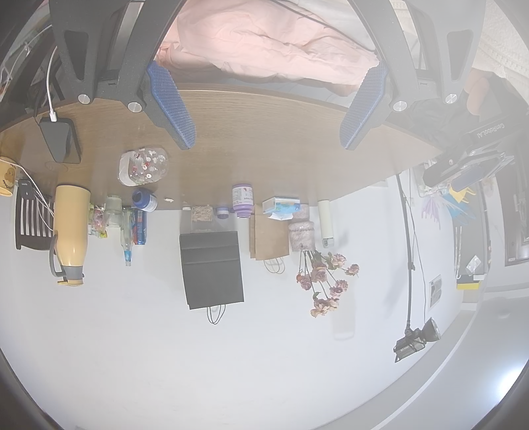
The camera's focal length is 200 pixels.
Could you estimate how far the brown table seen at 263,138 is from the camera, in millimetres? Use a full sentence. The range from the camera to the brown table seen at 263,138 is 364 mm.
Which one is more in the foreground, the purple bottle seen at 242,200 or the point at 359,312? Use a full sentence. Comparing the purple bottle seen at 242,200 with the point at 359,312, the nearer to the camera is the purple bottle seen at 242,200.
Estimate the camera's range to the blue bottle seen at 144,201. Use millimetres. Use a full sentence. The depth of the blue bottle seen at 144,201 is 543 mm.
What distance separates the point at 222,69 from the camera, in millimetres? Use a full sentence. The point at 222,69 has a depth from the camera of 257 mm.
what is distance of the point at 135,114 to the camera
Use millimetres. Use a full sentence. From the lens, the point at 135,114 is about 231 mm away.
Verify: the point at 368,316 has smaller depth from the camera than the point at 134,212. No
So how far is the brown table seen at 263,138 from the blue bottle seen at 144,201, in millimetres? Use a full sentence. A string stretched from the brown table seen at 263,138 to the blue bottle seen at 144,201 would measure 424 mm.
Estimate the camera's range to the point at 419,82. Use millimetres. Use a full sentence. The distance between the lens and the point at 419,82 is 52 mm.
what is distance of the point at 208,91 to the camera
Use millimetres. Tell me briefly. The point at 208,91 is at a depth of 222 mm.
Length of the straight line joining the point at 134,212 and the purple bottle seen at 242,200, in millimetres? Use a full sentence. A string stretched from the point at 134,212 to the purple bottle seen at 242,200 would measure 579 mm.
